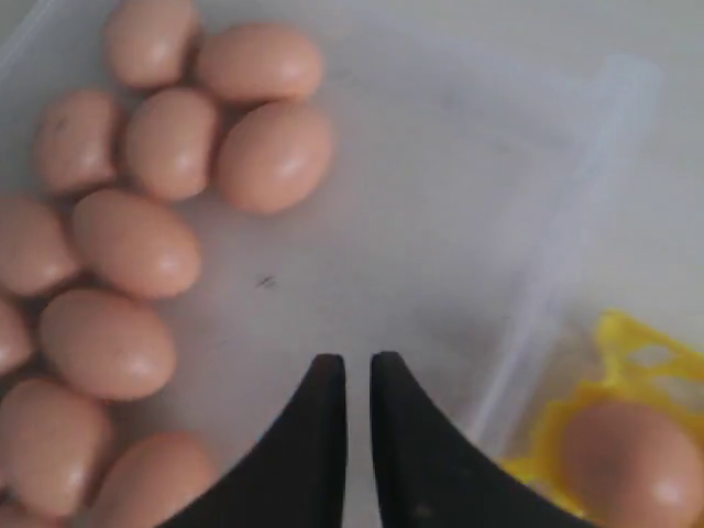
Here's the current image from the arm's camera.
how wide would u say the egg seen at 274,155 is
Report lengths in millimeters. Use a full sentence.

To grasp the egg seen at 274,155, the gripper must open about 47 mm.

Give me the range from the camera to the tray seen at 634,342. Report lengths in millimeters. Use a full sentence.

Seen from the camera, the tray seen at 634,342 lies at a depth of 216 mm.

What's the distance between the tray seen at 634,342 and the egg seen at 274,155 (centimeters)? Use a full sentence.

The actual distance between the tray seen at 634,342 and the egg seen at 274,155 is close to 16.1 cm.

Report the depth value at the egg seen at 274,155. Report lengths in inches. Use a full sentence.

Along the camera's viewing axis, the egg seen at 274,155 is 8.6 in out.

